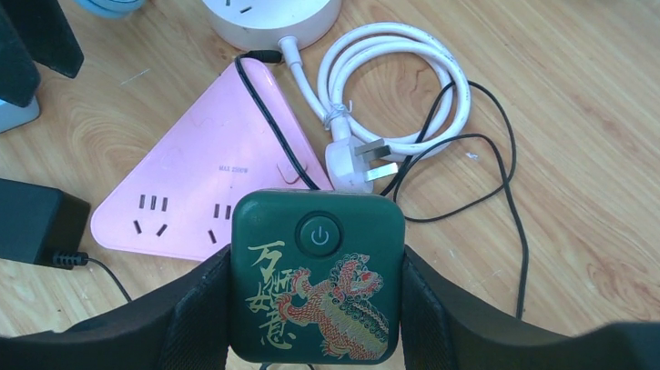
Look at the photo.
1. How much is the width of the green charger located at (317, 239)?
The estimated width of the green charger located at (317, 239) is 5.3 cm.
2. Tell me how far into the scene the black adapter located at (17, 219) sits, measured from the camera.
Measured from the camera, the black adapter located at (17, 219) is 21.3 cm away.
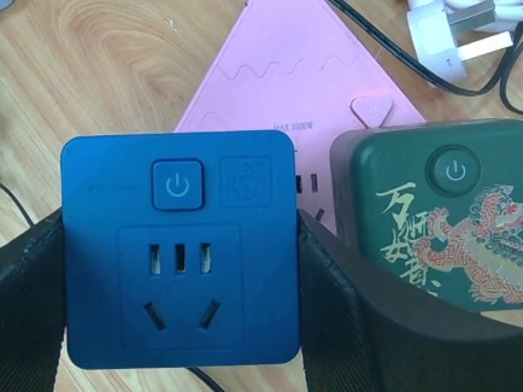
3. How much is the width of the plug located at (178, 199)?
The estimated width of the plug located at (178, 199) is 5.6 cm.
4. Tell me how far into the scene the plug located at (178, 199) sits, measured from the camera.
Measured from the camera, the plug located at (178, 199) is 12.5 cm away.
